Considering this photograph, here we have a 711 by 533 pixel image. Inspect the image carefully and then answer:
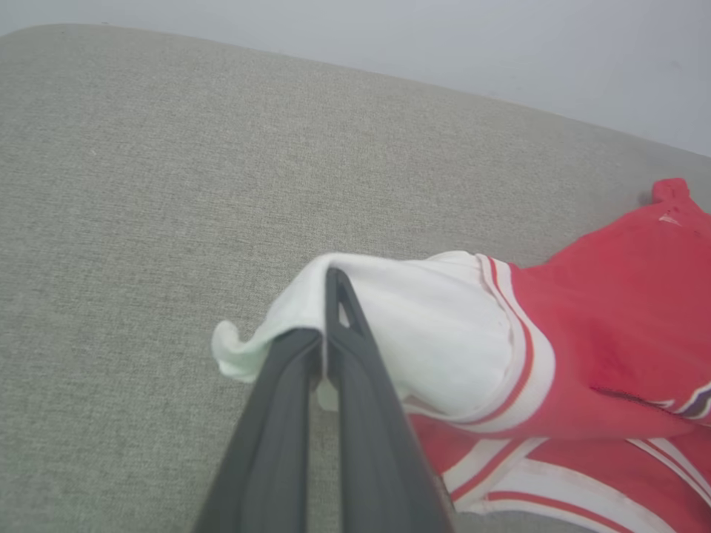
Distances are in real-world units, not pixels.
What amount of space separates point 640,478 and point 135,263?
11.31 inches

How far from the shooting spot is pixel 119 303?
175 mm

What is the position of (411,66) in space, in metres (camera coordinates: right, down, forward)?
(0.089, -0.323, 0.581)

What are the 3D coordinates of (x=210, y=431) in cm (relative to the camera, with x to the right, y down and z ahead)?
(-6.4, 7.3, 15.8)

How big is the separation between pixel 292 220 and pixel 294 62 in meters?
0.254

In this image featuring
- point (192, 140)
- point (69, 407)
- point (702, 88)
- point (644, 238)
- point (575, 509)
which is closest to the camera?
point (69, 407)

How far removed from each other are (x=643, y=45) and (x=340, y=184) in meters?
0.631

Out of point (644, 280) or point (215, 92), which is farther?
point (215, 92)

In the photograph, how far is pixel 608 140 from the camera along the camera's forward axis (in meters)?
0.435

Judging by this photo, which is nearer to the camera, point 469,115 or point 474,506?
point 474,506

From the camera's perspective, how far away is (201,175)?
0.772 ft

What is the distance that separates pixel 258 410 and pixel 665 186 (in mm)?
445

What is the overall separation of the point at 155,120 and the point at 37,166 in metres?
0.086

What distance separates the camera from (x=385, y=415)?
6.4cm

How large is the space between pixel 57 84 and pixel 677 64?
855mm

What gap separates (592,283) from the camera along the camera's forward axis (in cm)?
25.2

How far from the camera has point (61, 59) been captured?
0.988 ft

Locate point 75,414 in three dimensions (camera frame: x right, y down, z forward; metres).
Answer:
(-0.120, 0.064, 0.148)

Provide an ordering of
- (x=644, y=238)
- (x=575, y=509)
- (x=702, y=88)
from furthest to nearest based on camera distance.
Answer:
1. (x=702, y=88)
2. (x=644, y=238)
3. (x=575, y=509)

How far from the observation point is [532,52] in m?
0.569

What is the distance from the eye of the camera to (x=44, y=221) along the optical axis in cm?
19.1

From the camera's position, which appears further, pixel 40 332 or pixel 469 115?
pixel 469 115

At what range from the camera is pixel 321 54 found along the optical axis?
1.839ft
